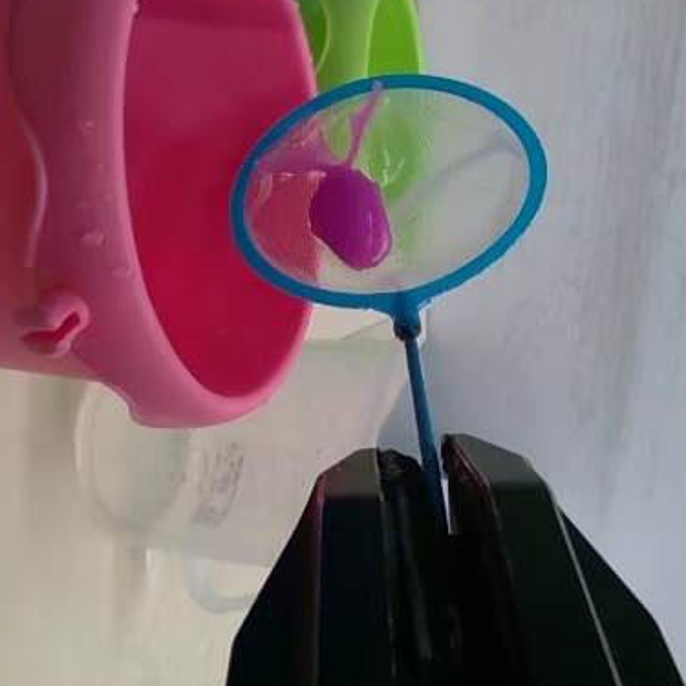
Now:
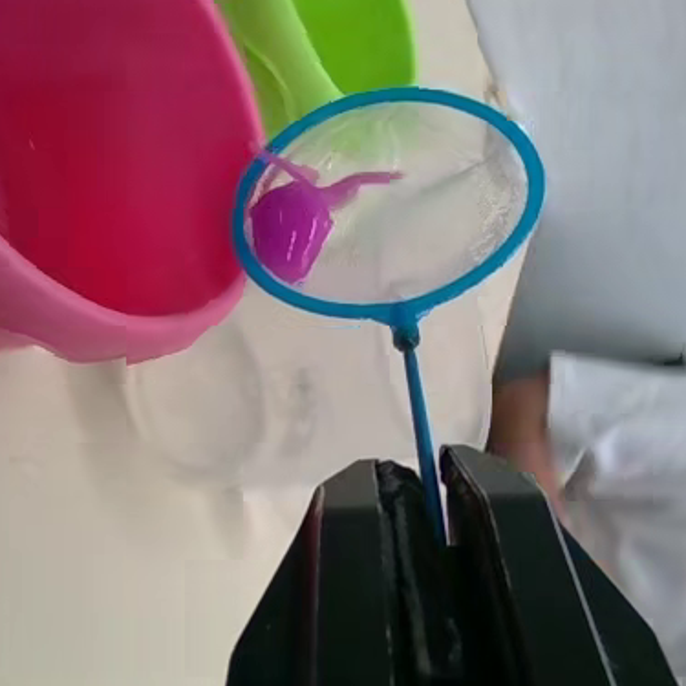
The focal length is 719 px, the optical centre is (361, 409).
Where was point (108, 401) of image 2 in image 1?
[61, 427]
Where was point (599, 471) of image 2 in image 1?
hidden
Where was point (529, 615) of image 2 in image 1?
on the gripper
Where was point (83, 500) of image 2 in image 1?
[2, 531]
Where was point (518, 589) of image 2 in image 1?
on the gripper
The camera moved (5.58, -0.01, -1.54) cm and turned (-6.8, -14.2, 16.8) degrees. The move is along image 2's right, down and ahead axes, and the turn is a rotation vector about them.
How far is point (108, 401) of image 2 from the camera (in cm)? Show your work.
In image 1: (61, 427)
Lens distortion: small
Corrected for the turn = (61, 427) rotated by (6.8, 14.2, -16.8) degrees = (257, 399)
Shift in x = 257 - 108 = 149 px
Pixels from centre = 257 - 361 = -104 px
Depth = (focal length * move right - pixels from centre * move ahead) / shift = (719 * 5.58 - (-104) * (-1.54)) / 149 = (4012.02 - 160.16) / 149 = 3851.86 / 149 = 25.9 cm
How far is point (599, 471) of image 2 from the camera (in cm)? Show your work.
In image 1: hidden, so can't triangulate
Depth: about 82.3 cm
